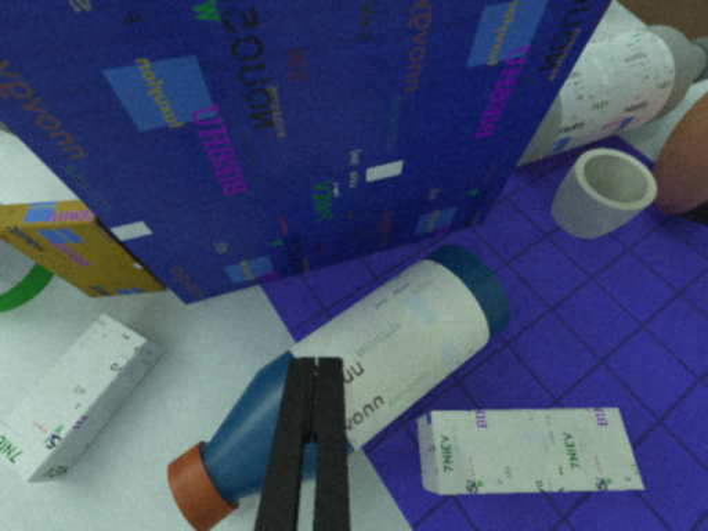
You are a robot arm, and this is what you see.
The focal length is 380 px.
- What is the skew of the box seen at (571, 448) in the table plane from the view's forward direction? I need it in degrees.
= 86
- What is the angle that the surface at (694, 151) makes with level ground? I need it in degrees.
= 90
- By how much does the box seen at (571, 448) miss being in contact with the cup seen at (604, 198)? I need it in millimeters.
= 108
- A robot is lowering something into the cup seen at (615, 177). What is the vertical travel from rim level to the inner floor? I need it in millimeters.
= 33
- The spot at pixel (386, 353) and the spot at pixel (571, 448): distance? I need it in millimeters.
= 83
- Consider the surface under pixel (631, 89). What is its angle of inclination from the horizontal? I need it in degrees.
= 48
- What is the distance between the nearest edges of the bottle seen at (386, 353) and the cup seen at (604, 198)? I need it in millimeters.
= 90
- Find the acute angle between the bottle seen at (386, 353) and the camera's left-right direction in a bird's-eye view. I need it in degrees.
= 36
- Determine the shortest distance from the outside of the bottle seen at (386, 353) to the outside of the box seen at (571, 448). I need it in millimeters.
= 7
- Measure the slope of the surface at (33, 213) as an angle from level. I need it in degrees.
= 0
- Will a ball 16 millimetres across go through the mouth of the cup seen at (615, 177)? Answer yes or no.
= Yes
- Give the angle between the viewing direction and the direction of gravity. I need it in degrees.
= 28
